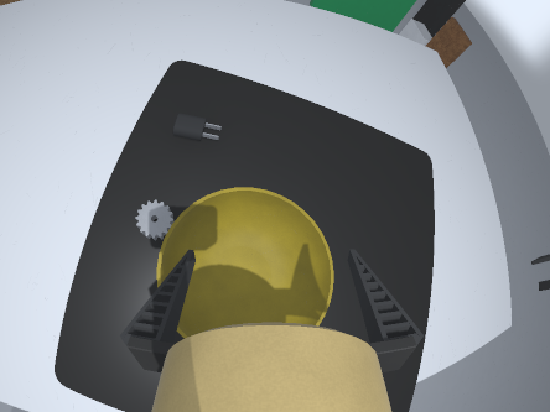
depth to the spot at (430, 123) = 41.2 centimetres
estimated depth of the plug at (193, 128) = 26.9 centimetres
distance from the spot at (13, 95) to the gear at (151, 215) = 27.9 centimetres
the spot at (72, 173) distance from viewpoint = 23.4 centimetres
